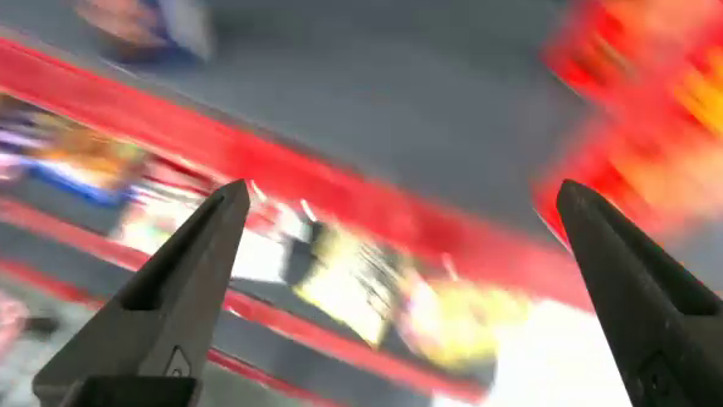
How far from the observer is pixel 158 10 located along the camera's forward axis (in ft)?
0.81

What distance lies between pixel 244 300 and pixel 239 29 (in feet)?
1.46

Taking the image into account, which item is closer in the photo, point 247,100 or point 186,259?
point 186,259

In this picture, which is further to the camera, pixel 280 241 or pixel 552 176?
pixel 280 241

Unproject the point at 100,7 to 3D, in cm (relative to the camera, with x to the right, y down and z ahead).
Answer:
(-14.5, -10.9, 23.0)

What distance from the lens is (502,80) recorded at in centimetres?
32.6

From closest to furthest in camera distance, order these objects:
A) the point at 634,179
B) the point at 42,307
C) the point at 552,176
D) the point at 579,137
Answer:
the point at 634,179
the point at 552,176
the point at 579,137
the point at 42,307

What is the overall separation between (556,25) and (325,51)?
0.757ft

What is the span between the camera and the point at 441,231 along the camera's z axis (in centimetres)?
25.7

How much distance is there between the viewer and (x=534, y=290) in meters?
0.26

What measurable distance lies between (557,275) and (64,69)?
35.7 cm

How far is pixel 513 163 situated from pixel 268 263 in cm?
46.1

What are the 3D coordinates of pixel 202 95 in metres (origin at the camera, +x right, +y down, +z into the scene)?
(-0.105, -0.071, 0.271)

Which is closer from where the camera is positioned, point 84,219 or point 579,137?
point 579,137

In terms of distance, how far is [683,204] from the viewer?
19.5cm

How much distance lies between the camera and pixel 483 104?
1.004ft

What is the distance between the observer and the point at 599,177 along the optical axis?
0.21 m

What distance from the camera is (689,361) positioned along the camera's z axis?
0.232ft

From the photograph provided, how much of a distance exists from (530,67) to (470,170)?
0.14 metres

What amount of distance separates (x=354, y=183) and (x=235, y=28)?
16.5 cm

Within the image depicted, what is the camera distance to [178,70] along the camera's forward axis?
28.1 cm

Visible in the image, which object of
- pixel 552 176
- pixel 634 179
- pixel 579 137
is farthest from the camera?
pixel 579 137

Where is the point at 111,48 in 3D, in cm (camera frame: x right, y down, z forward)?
(-17.1, -10.7, 28.3)
